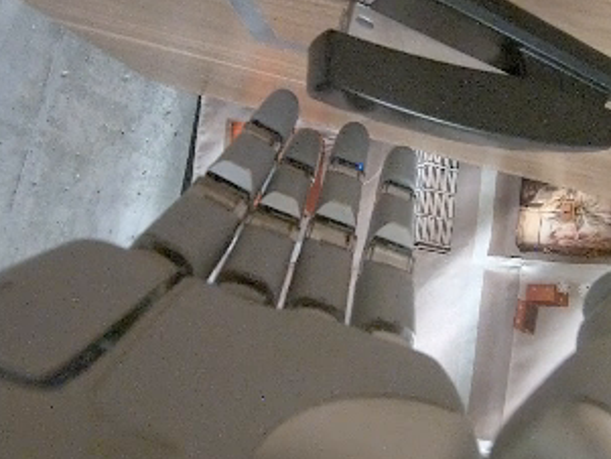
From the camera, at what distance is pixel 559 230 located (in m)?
0.51

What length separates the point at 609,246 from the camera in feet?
1.62

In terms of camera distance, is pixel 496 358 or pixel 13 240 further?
pixel 496 358

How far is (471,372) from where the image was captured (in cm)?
54.2

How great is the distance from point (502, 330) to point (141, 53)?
0.49 meters

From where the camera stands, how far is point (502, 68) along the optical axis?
0.19 m

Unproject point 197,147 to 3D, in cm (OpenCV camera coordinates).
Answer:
(-14.0, -10.4, 63.2)

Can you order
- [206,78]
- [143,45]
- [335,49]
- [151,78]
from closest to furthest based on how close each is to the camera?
[335,49]
[143,45]
[206,78]
[151,78]

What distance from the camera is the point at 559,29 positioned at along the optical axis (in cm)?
17.4

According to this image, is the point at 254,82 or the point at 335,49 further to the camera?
the point at 254,82

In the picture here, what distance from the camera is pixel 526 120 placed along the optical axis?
0.587 feet

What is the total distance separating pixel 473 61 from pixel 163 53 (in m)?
0.34

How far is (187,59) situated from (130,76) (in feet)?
0.56

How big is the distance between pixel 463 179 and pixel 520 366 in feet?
0.72

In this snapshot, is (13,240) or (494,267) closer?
(13,240)

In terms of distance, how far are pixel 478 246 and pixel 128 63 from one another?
0.46 metres

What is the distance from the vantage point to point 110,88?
0.55 metres

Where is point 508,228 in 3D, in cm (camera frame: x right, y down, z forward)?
(25.3, -0.1, 52.9)

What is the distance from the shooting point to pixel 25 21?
42.1cm

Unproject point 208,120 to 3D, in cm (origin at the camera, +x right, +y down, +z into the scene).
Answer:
(-12.7, -13.7, 62.9)

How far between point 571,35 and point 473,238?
1.266ft

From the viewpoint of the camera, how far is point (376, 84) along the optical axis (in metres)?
0.16

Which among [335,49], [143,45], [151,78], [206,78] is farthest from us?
[151,78]
